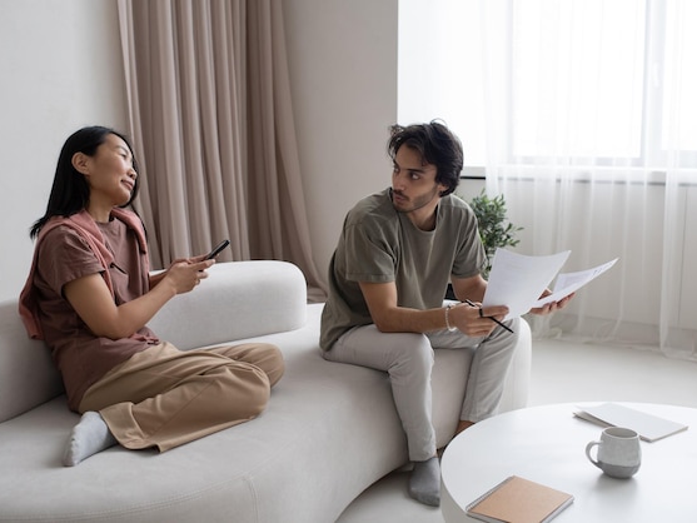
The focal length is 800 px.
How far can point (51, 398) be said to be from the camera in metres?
2.06

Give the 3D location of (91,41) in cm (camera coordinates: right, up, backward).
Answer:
(-112, 95, -347)

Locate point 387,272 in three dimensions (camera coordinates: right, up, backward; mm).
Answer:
(104, -28, -2141)

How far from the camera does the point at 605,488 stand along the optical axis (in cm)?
152

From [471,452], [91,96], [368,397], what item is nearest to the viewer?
[471,452]

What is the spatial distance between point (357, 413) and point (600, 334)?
210cm

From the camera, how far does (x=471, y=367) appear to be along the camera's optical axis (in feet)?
7.77

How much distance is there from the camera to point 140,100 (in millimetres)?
3778

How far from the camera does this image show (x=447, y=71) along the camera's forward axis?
422 centimetres

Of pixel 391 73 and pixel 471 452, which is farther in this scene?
pixel 391 73

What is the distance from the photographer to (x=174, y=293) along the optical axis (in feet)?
6.87

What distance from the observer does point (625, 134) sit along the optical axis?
3669 mm

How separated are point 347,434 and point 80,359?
2.20 ft

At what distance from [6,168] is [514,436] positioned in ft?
7.59

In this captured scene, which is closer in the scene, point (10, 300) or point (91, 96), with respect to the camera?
point (10, 300)

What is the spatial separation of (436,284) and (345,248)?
316mm

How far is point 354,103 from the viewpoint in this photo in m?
4.19

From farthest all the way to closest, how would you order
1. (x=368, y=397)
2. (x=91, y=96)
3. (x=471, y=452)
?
(x=91, y=96)
(x=368, y=397)
(x=471, y=452)

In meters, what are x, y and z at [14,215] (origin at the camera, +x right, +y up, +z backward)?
(-1.33, 0.18, -3.18)

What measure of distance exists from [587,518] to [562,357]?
86.8 inches

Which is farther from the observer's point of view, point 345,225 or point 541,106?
point 541,106

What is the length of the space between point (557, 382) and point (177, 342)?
1612 mm

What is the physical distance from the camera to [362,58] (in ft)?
13.5
